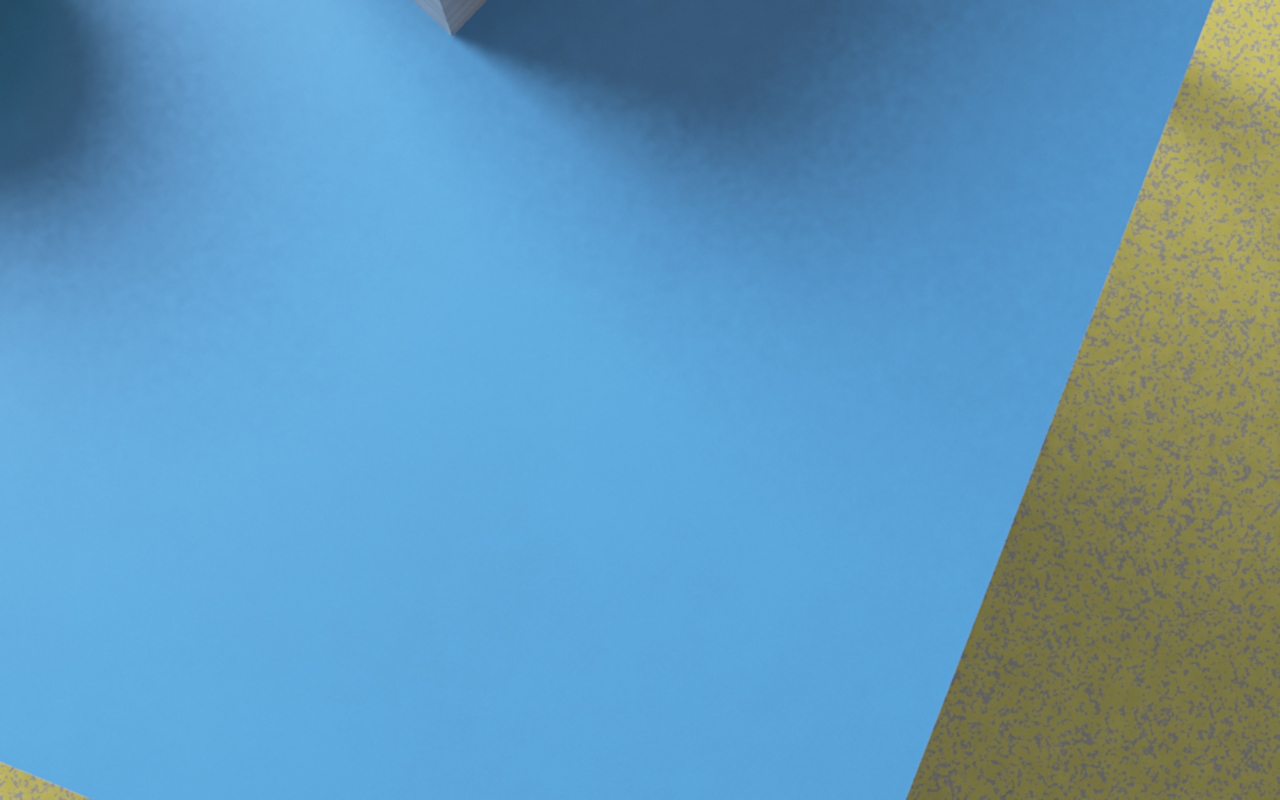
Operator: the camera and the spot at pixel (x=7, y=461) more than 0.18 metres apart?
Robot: yes
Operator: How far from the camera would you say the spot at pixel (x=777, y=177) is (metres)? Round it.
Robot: 0.43 metres
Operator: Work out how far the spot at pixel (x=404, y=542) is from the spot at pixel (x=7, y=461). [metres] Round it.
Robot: 0.08 metres
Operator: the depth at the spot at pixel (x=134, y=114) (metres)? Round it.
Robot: 0.43 metres
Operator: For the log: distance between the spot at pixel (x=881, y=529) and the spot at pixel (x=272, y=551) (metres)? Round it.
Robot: 0.11 metres
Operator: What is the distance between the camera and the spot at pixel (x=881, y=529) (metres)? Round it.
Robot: 0.42 metres
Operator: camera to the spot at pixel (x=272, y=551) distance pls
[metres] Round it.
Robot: 0.43 metres
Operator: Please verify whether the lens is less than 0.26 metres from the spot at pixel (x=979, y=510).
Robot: no
